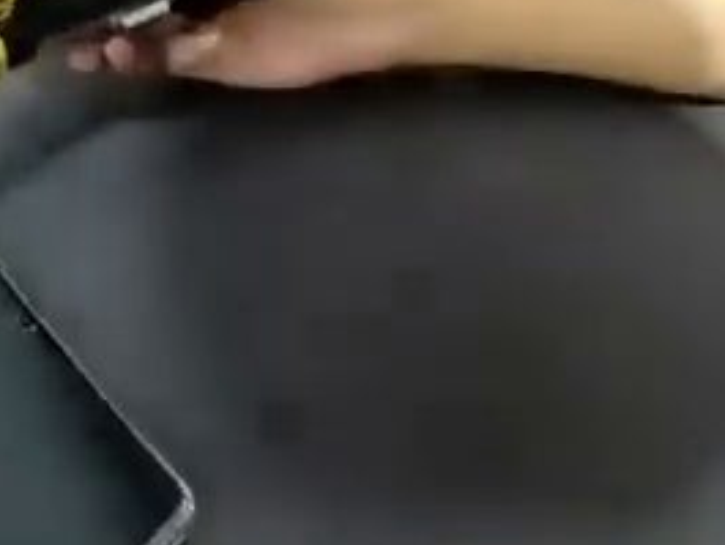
Q: Depth reading at the spot at (512,340)? Answer in a sentence.
A: I'd estimate 19.1 centimetres.
Q: Give me the direct distance from the spot at (512,340) to the spot at (373,521). Answer in a sentence.
A: They're about 7.7 centimetres apart.
Q: Which lies at the greater depth: the spot at (644,502) or the spot at (674,12)? Answer in a sentence.
A: The spot at (674,12) is more distant.
